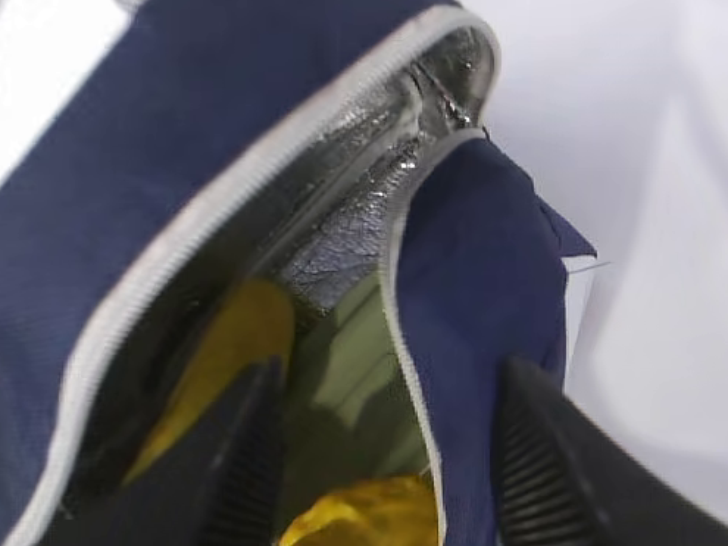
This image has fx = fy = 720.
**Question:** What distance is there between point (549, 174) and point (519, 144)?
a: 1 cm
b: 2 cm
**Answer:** b: 2 cm

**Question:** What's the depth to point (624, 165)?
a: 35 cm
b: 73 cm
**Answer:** a: 35 cm

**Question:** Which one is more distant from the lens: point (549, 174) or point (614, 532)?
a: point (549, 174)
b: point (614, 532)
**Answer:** a: point (549, 174)

